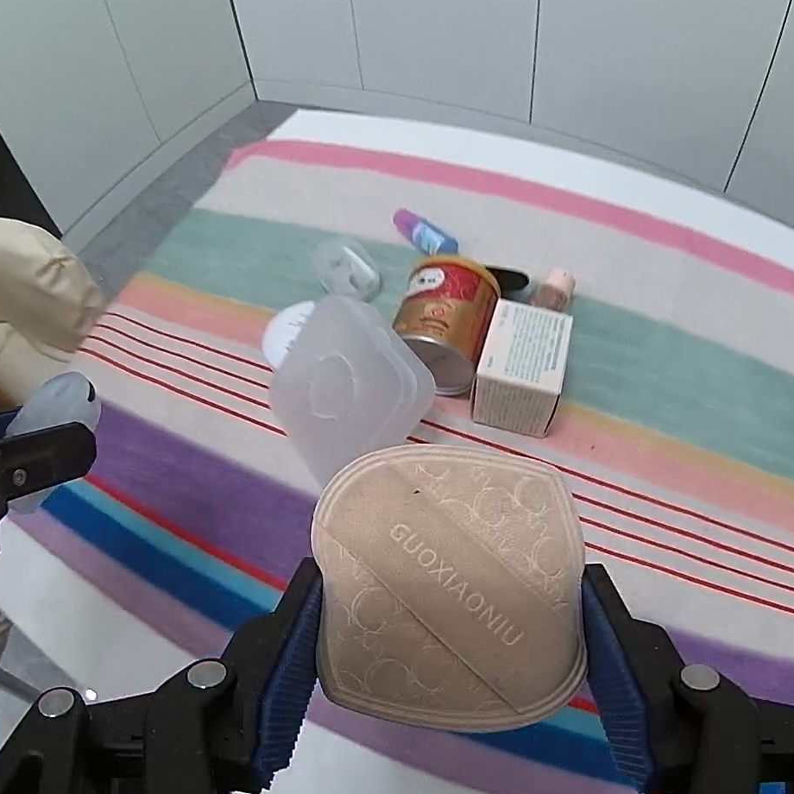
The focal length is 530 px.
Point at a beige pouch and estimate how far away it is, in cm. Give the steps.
Position in the image: (451, 556)
Endpoints: (324, 591), (579, 584)
Size in the image = √((579 − 324)² + (591 − 584)²) = 255 px
True size ≈ 5.5 cm
Distance from the camera = focal length × true size / size in the image = 530 × 5.5 / 255 = 11.4 cm
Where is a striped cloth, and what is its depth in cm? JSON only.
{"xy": [696, 439], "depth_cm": 29.7}
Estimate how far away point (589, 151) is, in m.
1.058
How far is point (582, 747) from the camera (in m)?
0.224
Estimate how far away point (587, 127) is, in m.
1.008
